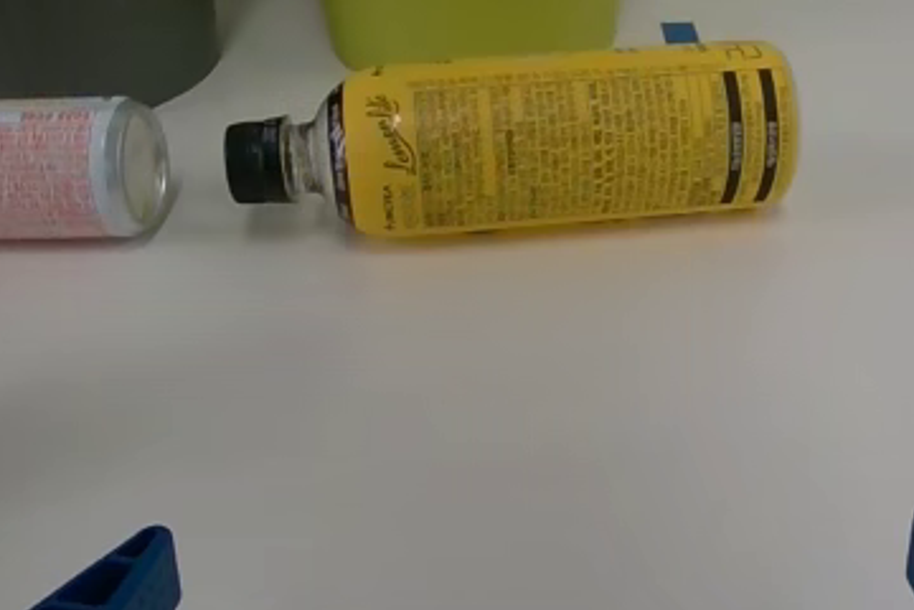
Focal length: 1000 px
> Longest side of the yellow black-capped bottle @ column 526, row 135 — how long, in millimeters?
approx. 203 mm
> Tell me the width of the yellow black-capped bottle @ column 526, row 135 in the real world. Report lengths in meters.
approx. 0.063 m
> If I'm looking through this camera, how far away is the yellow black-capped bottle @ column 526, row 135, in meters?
approx. 0.344 m
